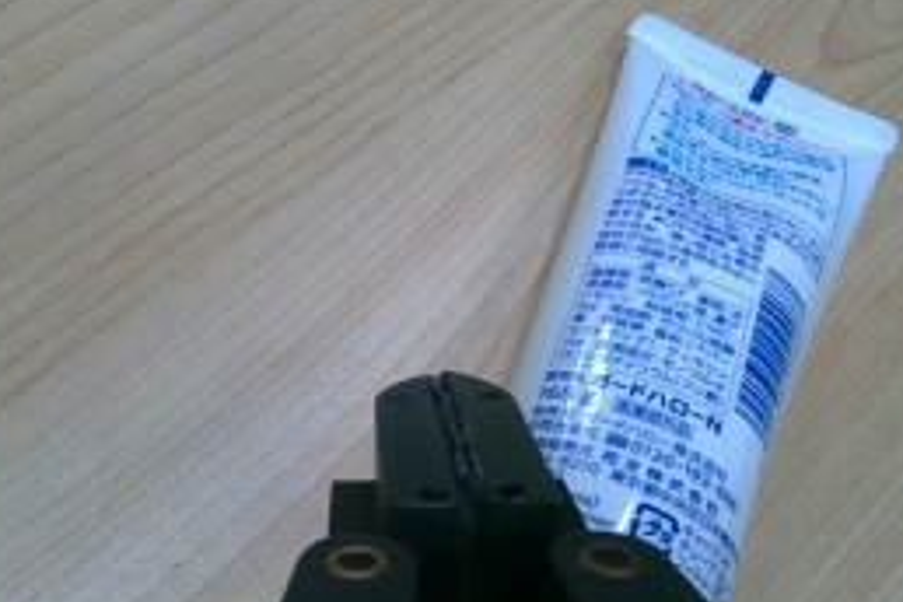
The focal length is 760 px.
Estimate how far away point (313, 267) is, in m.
0.15
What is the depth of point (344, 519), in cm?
8.9
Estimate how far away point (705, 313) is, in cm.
13.1
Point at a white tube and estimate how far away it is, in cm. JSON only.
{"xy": [736, 169], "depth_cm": 14.6}
